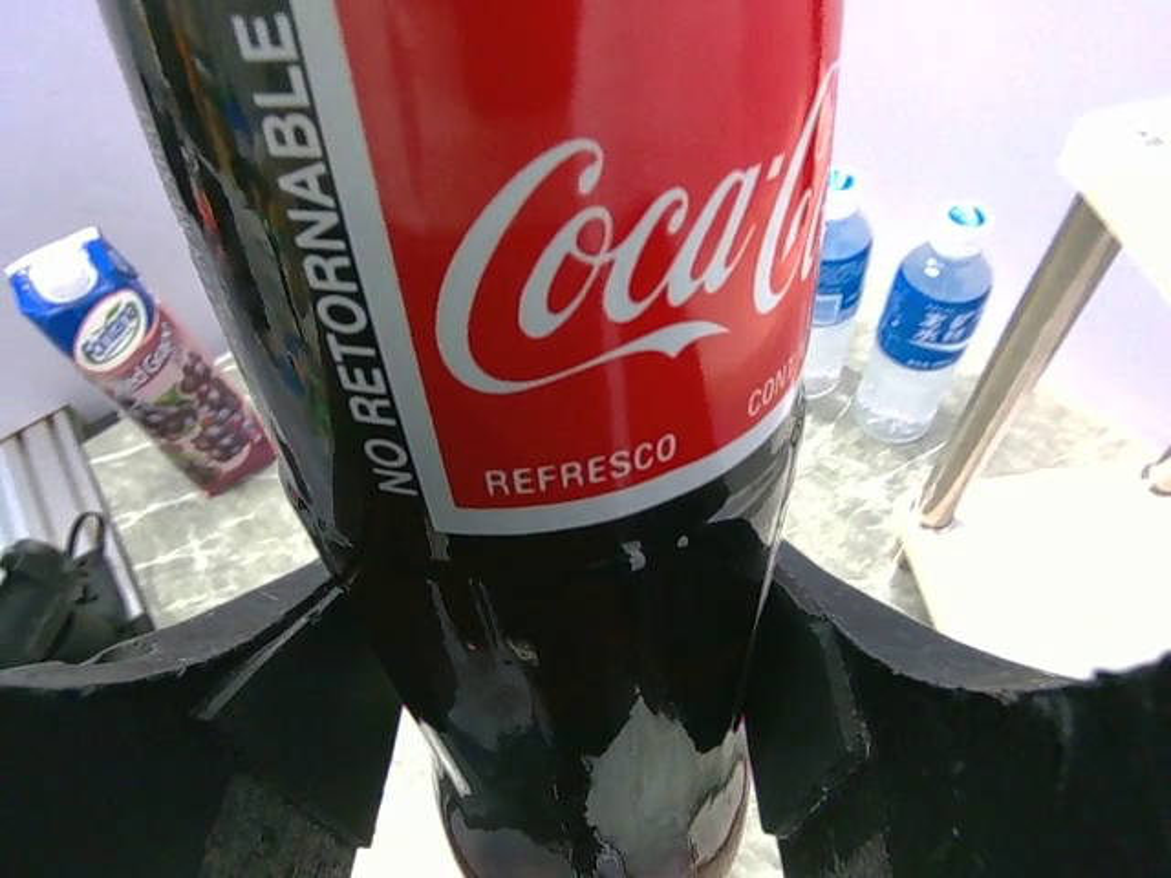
In reality, the juice carton is 2.8 inches wide.
Looking through the camera, the juice carton is about 20.2 inches away.
